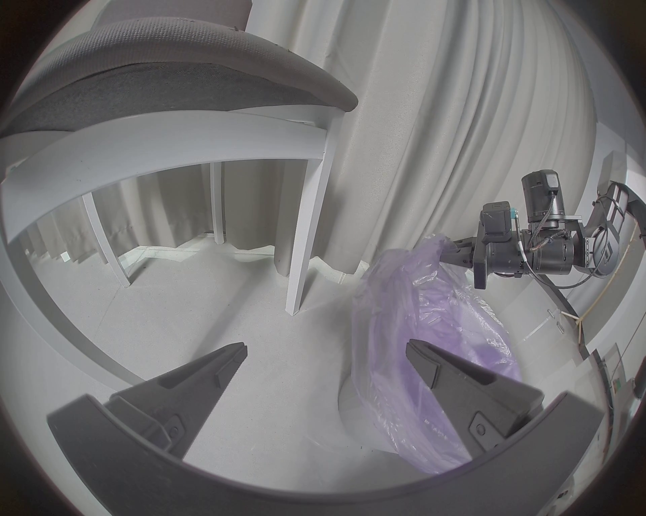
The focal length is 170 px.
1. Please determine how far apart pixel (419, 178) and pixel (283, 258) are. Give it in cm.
41.5 cm.
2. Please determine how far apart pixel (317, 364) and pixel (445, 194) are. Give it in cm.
55.1 cm.
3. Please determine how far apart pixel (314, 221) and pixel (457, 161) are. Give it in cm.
43.5 cm.
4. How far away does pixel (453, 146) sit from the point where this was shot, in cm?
32.9 cm.
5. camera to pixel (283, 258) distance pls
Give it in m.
0.462 m.
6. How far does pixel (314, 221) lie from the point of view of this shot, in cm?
28.1 cm.
